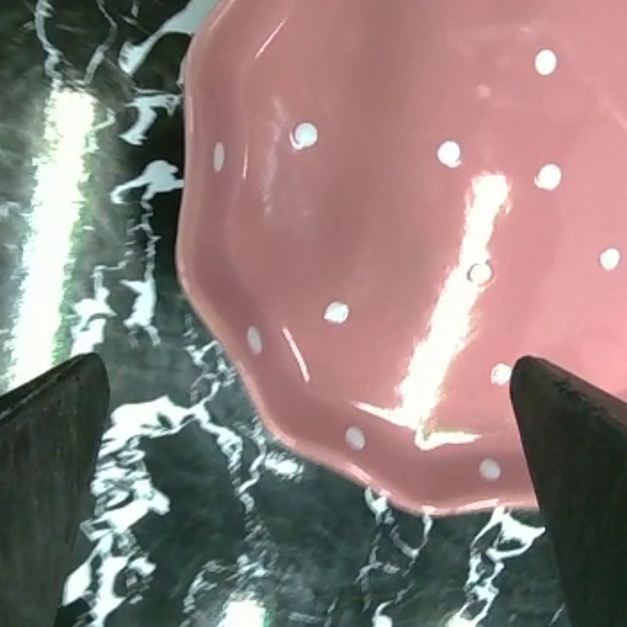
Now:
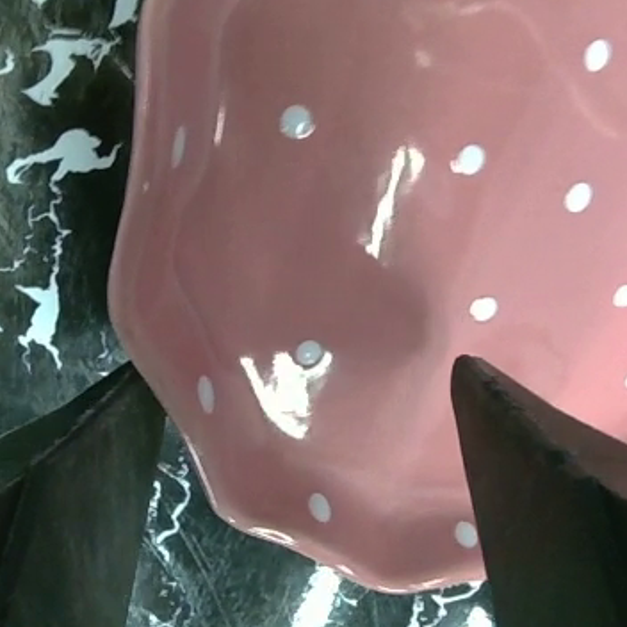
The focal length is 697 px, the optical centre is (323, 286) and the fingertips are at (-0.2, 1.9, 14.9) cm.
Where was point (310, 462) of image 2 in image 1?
[344, 400]
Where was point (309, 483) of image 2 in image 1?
[344, 417]
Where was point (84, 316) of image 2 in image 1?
[174, 302]
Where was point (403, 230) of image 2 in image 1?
[401, 212]
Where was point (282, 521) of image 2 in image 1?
[323, 445]
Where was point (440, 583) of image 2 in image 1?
[471, 507]
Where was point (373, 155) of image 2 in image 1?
[370, 156]
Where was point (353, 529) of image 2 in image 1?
[387, 458]
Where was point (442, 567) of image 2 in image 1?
[472, 494]
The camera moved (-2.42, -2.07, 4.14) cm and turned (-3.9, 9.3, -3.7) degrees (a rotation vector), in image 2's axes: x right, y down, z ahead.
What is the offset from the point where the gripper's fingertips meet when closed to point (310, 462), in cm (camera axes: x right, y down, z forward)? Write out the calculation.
Match in image 1: (344, 400)
Lens distortion: small
Corrected for the turn = (344, 400) rotated by (3.9, -9.3, 3.7) degrees = (225, 350)
Disparity in y = 350 - 462 = -112 px
Pixels from centre = 350 - 286 = 64 px
Depth = (focal length × move down - pixels from centre × move ahead) / disparity = (697 × (-2.07) - 64 × 4.14) / (-112) = (-1442.79 - 264.96) / (-112) = -1707.75 / (-112) = 15.2 cm
Right of the camera = (x - centre x) × depth / focal length = (310 - 323) × 15.2 / 697 = -0.3 cm
Down from the camera = (y - centre y) × depth / focal length = (462 - 286) × 15.2 / 697 = 3.8 cm
Offset = (right, down, depth) - fingertips = (-0.3, 3.8, 15.2) - (-0.2, 1.9, 14.9) = (-0.1, 1.9, 0.3) cm
Between the fingers? maybe
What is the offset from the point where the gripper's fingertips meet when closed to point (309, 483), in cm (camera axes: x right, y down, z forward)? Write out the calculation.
Match in image 1: (344, 417)
Lens distortion: small
Corrected for the turn = (344, 417) rotated by (3.9, -9.3, 3.7) degrees = (224, 367)
Disparity in y = 367 - 483 = -116 px
Pixels from centre = 367 - 286 = 81 px
Depth = (focal length × move down - pixels from centre × move ahead) / disparity = (697 × (-2.07) - 81 × 4.14) / (-116) = (-1442.79 - 335.34) / (-116) = -1778.13 / (-116) = 15.3 cm
Right of the camera = (x - centre x) × depth / focal length = (309 - 323) × 15.3 / 697 = -0.3 cm
Down from the camera = (y - centre y) × depth / focal length = (483 - 286) × 15.3 / 697 = 4.3 cm
Offset = (right, down, depth) - fingertips = (-0.3, 4.3, 15.3) - (-0.2, 1.9, 14.9) = (-0.1, 2.4, 0.4) cm
Between the fingers? no
